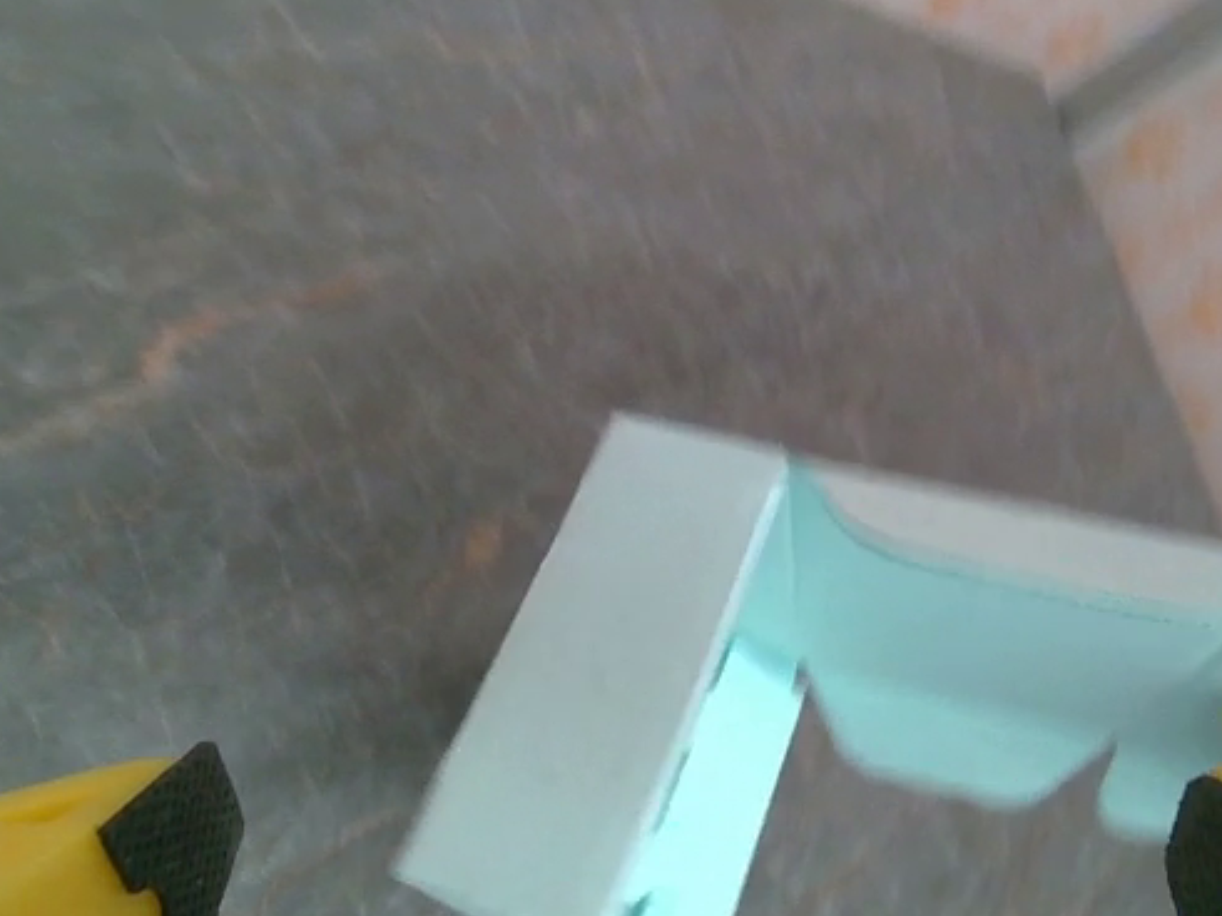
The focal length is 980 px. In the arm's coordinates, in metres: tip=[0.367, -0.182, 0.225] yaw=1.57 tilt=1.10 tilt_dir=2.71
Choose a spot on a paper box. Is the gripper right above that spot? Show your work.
Paper box: pixel (625, 718)
Spot straight below the gripper: (177, 907)
Offset right in the picture ≈ 0.037 m
Offset up in the picture ≈ 0.026 m
Picture right, in the arm's axes = (cos(yaw), sin(yaw)) = (cos(1.57), sin(1.57)) = (0.001, 1.000)
Picture up, in the arm's axes = (-sin(yaw), cos(yaw)) = (-1.000, 0.001)
Move = offset right × picture right + offset up × picture up = 0.037 × (0.001, 1.000) + 0.026 × (-1.000, 0.001) = (-0.026, 0.037) m
Target = tip + move = (0.367, -0.182) + (-0.026, 0.037) = (0.341, -0.145) m
Length of the move = √((-0.026)² + 0.037²) = 0.045 m
Lined up (within 0.02 m)? 0.045 ≥ 0.02, so no
